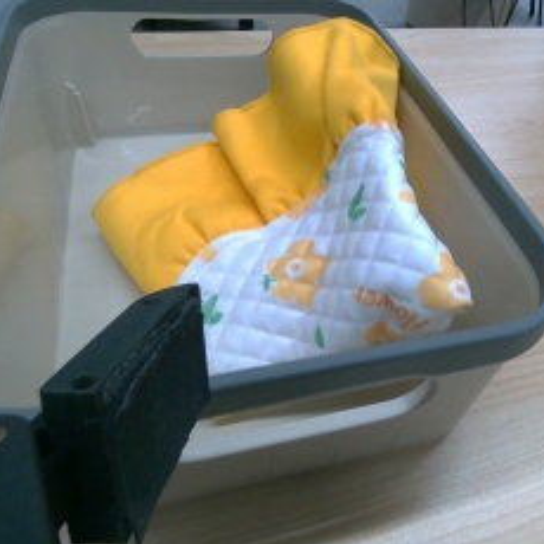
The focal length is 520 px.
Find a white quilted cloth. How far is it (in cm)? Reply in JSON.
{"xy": [337, 280], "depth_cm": 19.9}
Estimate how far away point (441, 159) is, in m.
0.235
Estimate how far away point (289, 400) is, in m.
0.138
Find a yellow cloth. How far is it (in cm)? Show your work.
Location: (223, 185)
Opposite edges: (127, 268), (381, 42)
Size in the image = sqrt((381 - 127)^2 + (268 - 42)^2) = 340 px
Actual size: about 16.6 cm
Distance from the camera = focal length * actual size / size in the image = 520 * 16.6 / 340 = 25.4 cm
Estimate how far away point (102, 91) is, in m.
0.313
